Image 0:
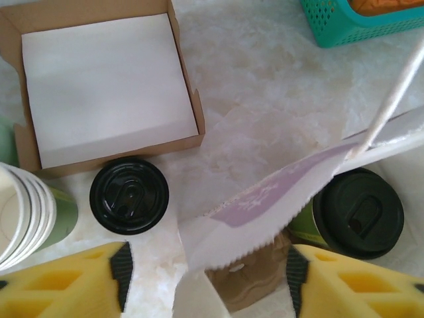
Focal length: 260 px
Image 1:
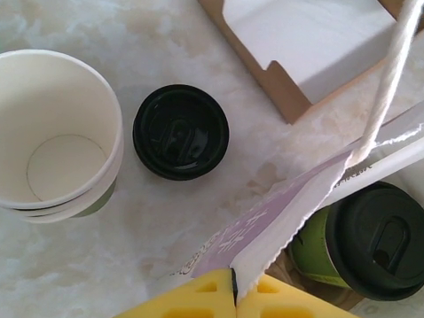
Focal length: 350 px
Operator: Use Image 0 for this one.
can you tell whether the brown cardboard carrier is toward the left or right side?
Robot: Left
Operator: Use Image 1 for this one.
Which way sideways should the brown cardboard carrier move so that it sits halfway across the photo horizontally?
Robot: Left
